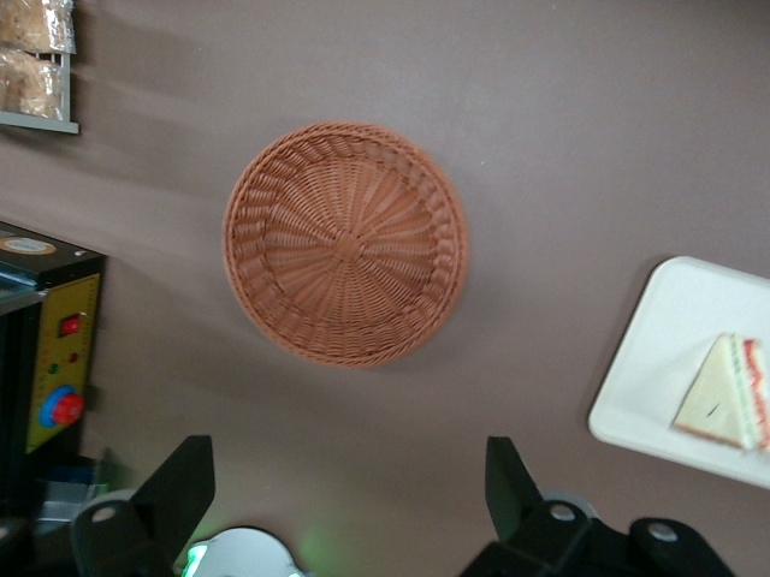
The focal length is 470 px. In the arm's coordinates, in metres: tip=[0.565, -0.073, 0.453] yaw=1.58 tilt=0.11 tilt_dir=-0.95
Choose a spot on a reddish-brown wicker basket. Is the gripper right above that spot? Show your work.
Reddish-brown wicker basket: at (345, 231)
Spot straight below the gripper: (406, 257)
Offset right in the picture ≈ -0.076 m
Offset up in the picture ≈ 0.034 m
Picture right, in the arm's axes = (cos(yaw), sin(yaw)) = (cos(1.58), sin(1.58)) = (-0.009, 1.000)
Picture up, in the arm's axes = (-sin(yaw), cos(yaw)) = (-1.000, -0.009)
Move = offset right × picture right + offset up × picture up = -0.076 × (-0.009, 1.000) + 0.034 × (-1.000, -0.009) = (-0.033, -0.076) m
Goal = tip + move = (0.565, -0.073) + (-0.033, -0.076) = (0.532, -0.149) m
Length of the move = √((-0.033)² + (-0.076)²) = 0.083 m
Lined up (within 0.02 m)? 0.083 ≥ 0.02, so no
